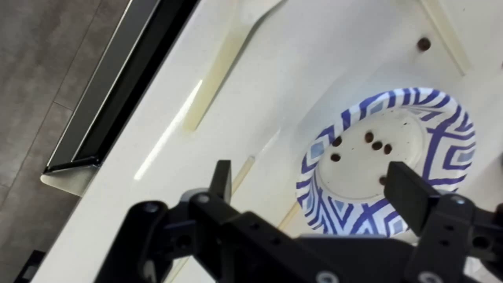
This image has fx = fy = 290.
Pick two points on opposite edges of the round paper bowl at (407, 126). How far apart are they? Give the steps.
True size ≈ 14.5 cm
Opposite edges: (307, 223), (458, 104)
Apparent size = √((458 − 307)² + (223 − 104)²) = 192 px
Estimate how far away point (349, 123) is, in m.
0.202
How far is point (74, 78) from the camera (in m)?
1.038
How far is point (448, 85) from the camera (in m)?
0.239
